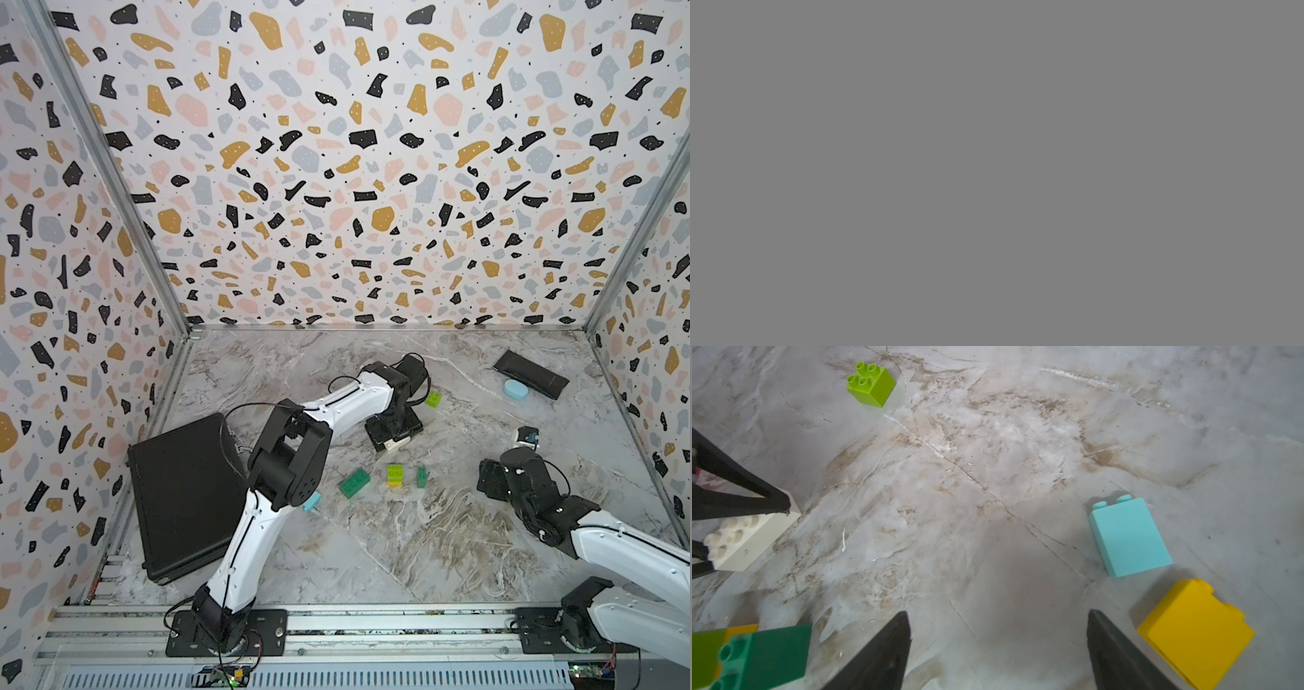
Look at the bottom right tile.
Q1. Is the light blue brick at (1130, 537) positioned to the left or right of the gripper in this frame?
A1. Right

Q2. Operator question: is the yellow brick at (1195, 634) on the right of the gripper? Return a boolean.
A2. True

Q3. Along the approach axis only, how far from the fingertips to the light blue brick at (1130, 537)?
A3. About 5 cm

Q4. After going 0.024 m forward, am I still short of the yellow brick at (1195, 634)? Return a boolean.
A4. False

